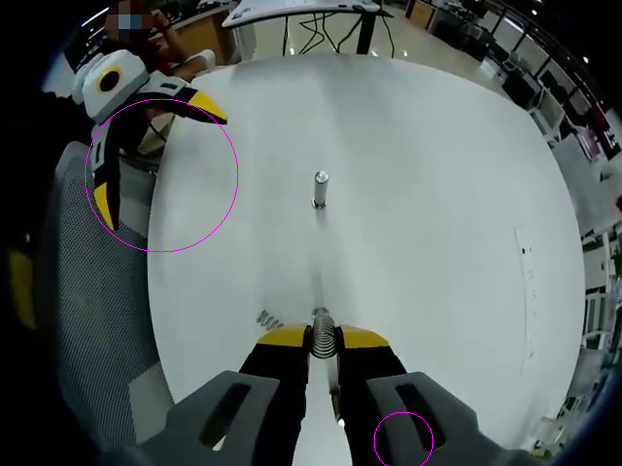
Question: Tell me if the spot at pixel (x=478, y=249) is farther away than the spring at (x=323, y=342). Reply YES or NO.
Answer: YES.

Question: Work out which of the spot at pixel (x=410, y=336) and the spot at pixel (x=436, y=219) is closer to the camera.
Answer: The spot at pixel (x=410, y=336).

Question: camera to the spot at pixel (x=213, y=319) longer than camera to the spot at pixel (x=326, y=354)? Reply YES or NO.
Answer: YES.

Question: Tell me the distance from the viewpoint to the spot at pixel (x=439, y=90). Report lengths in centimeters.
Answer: 31.1 cm.

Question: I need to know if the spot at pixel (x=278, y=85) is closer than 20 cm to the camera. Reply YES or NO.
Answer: NO.

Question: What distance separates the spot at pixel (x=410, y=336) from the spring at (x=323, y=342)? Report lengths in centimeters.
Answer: 14.6 cm.

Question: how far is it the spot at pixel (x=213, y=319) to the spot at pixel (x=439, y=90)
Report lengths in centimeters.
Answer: 58.0 cm.

